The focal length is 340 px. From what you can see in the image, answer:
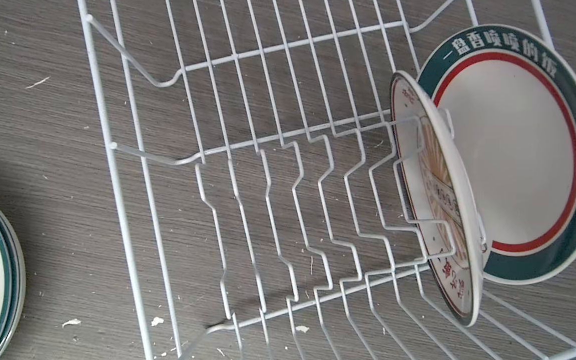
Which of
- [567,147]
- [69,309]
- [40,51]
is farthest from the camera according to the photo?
[40,51]

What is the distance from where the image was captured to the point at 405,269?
33.9cm

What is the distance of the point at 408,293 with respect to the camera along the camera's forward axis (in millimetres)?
337

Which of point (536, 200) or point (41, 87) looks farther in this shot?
point (41, 87)

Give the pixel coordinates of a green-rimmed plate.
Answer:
(513,158)

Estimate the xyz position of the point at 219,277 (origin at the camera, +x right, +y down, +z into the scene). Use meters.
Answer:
(-0.067, 0.088, 0.318)

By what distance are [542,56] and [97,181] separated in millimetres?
362

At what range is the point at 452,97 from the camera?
26.2cm

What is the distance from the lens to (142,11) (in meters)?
0.342

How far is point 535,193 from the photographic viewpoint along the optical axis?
0.739ft

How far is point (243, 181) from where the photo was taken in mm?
331

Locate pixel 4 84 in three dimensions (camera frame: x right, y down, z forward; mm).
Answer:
(-276, -87, 317)

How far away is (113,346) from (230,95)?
24.9 centimetres

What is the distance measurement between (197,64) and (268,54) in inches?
2.85

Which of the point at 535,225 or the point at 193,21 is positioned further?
the point at 193,21

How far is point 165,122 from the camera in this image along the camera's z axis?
0.330m

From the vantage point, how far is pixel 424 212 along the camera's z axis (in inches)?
13.30

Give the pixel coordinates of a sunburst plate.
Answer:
(435, 209)

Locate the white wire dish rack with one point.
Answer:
[228, 43]

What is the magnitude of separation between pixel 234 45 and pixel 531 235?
296 mm
